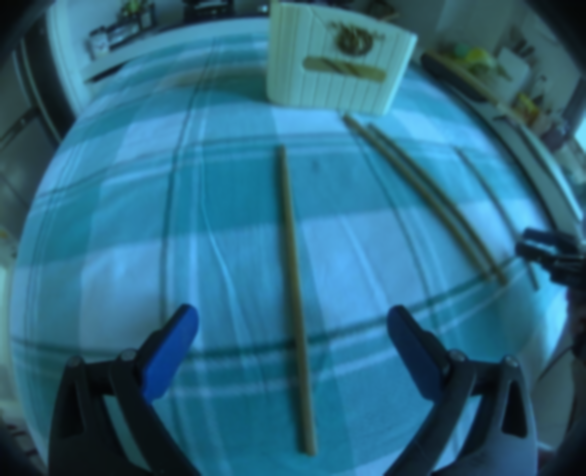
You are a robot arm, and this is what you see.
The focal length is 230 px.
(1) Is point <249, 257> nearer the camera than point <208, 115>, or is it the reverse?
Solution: point <249, 257>
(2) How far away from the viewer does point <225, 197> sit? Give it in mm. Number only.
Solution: 161
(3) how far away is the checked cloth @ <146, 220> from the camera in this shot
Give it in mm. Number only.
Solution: 146
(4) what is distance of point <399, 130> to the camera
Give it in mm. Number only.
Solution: 234
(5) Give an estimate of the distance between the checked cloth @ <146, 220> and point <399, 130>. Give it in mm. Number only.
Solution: 287
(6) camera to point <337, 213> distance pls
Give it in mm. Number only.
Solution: 164
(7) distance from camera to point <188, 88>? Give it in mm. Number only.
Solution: 244
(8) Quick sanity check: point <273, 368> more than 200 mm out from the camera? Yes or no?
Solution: no
